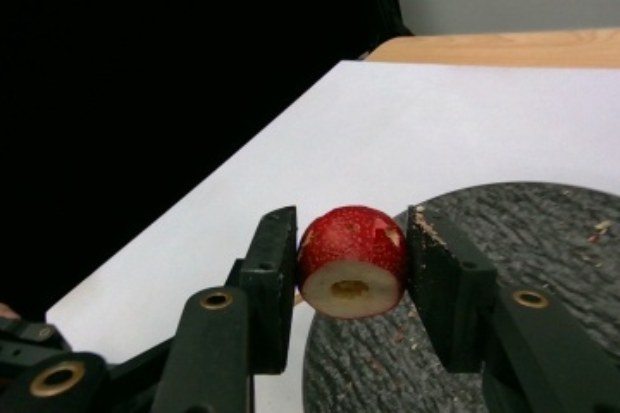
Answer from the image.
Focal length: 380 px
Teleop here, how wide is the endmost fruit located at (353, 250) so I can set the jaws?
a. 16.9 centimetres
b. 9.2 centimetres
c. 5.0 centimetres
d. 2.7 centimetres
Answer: d.
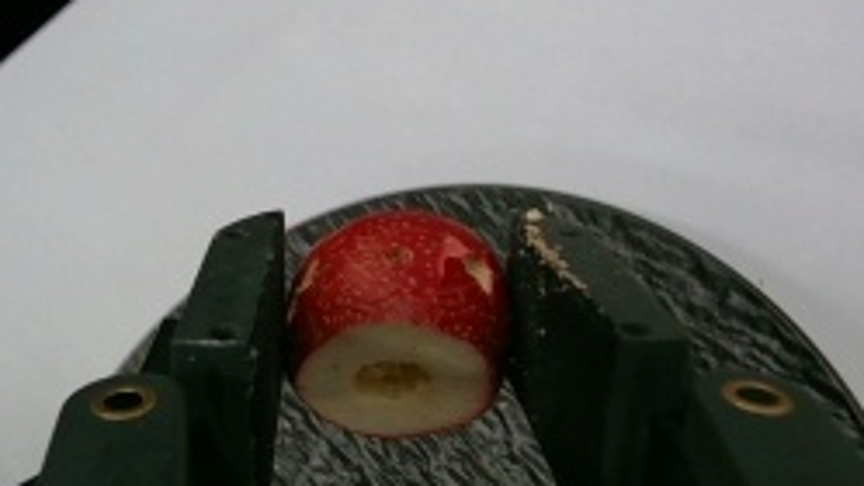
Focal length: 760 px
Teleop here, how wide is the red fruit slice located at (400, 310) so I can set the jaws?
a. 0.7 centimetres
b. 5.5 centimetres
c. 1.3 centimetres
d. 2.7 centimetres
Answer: d.
